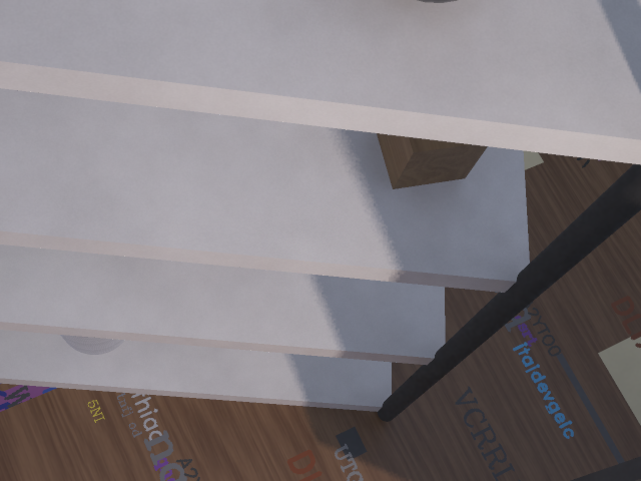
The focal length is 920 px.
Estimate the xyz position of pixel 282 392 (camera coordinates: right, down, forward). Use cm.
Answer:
(-2.7, 10.7, 65.4)

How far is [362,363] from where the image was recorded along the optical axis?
26.46 inches

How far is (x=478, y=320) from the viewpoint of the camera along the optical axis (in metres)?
0.47

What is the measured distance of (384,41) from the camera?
0.30m

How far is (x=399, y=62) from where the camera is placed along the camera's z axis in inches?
11.59

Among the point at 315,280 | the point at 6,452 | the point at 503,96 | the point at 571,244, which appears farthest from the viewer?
the point at 6,452

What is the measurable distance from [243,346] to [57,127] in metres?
0.18

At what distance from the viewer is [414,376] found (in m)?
0.58

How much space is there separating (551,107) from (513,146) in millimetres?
18

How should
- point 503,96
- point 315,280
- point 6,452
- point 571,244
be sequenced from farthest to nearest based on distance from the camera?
point 6,452 → point 315,280 → point 571,244 → point 503,96

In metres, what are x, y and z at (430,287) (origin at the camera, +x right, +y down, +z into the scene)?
(0.066, 0.028, 0.558)

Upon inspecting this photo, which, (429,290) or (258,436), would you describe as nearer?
(429,290)

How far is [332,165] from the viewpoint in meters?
0.43

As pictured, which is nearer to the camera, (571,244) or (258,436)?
(571,244)

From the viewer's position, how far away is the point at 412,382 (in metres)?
0.59

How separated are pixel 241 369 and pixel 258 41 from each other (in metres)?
0.40

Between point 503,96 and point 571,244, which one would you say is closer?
point 503,96

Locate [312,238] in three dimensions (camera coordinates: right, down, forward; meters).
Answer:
(-0.003, -0.001, 0.412)

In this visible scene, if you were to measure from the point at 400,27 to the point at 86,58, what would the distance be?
0.327ft

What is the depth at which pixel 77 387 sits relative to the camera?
0.64 meters

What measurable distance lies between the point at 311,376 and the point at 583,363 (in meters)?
0.22

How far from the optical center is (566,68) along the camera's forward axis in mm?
305

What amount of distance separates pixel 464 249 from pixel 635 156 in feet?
0.41
